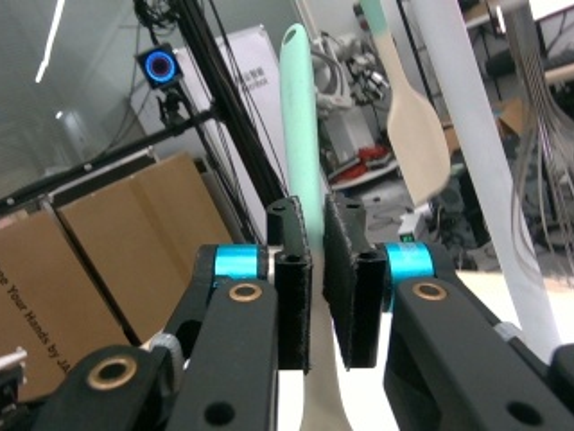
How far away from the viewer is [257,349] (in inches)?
2.10

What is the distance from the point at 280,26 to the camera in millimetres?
3319

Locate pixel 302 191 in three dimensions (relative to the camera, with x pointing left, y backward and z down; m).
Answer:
(-0.004, -0.111, -0.007)

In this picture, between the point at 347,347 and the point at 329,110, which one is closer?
the point at 347,347

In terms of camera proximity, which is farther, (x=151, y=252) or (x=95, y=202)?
(x=151, y=252)

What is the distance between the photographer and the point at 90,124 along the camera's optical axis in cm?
259.0

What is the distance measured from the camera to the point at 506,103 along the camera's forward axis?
2.553 meters

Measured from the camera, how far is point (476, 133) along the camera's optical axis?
0.212 meters

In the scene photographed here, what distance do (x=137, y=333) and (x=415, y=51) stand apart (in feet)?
9.077

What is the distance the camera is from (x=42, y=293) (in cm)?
176.7

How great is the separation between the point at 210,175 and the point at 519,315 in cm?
231.7

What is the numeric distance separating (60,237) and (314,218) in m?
2.053

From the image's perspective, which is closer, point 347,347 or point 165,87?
point 347,347

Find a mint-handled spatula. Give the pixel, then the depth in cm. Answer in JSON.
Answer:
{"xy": [300, 135], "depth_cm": 12.1}

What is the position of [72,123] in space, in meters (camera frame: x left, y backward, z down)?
(1.424, -2.527, -0.613)

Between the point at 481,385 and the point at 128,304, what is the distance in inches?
84.75

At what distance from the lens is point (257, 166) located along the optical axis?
64.37 inches

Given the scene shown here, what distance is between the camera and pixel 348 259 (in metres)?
0.080
